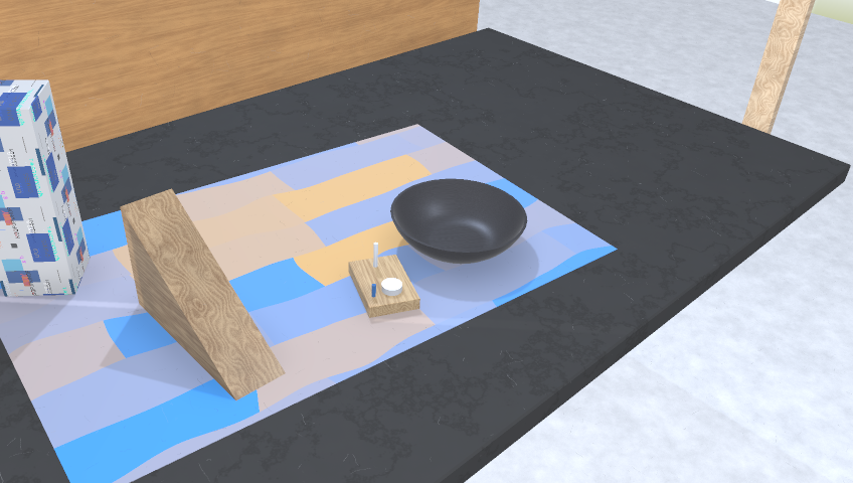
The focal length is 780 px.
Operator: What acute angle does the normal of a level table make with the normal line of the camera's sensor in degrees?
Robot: around 56°
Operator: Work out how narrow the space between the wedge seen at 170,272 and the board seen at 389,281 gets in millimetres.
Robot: around 105 mm
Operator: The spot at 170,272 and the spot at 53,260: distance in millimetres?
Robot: around 136 mm
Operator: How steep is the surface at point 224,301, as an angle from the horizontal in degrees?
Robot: around 33°
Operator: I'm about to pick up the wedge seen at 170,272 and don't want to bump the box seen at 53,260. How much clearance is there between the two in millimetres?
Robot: around 64 mm
